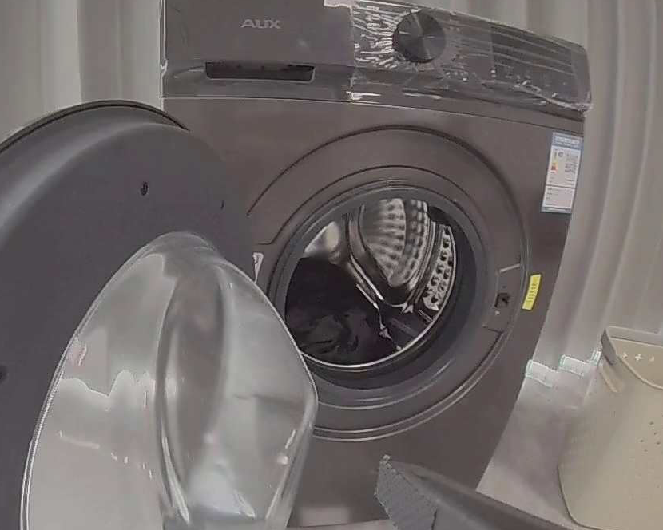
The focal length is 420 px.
> Quick one: depth of the surface at (180,103)?
41.2 cm.
> Does the camera see the surface at (491,352) from a shorter distance than the surface at (212,91)? Reply YES or NO.
NO.
> I'd like to know the distance between the surface at (25,501) and the surface at (264,125).
41.7 cm.
> I want to know how far the surface at (25,501) is from the camera.
13.1 cm.
> What's the depth to the surface at (240,285)?
32.3 cm.
> What's the depth to the surface at (268,255)?
50.8 cm.
> I want to know how far the surface at (212,91) is from the surface at (180,103).
3.8 cm.
> What's the camera's distance to the surface at (264,125)?
44.9 cm.
